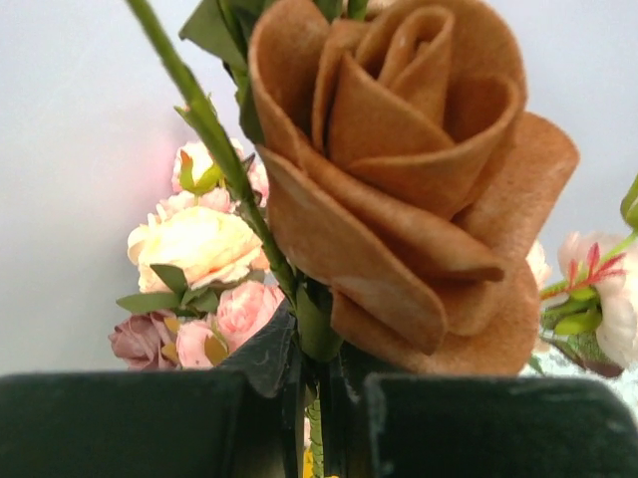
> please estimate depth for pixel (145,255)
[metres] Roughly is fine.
about 0.26 m
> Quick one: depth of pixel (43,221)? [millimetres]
about 291 mm
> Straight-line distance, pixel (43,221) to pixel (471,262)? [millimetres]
about 307 mm
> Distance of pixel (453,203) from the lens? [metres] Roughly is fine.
about 0.07 m
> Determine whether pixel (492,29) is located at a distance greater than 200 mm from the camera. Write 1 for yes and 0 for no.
0
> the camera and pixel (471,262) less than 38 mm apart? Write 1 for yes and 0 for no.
0
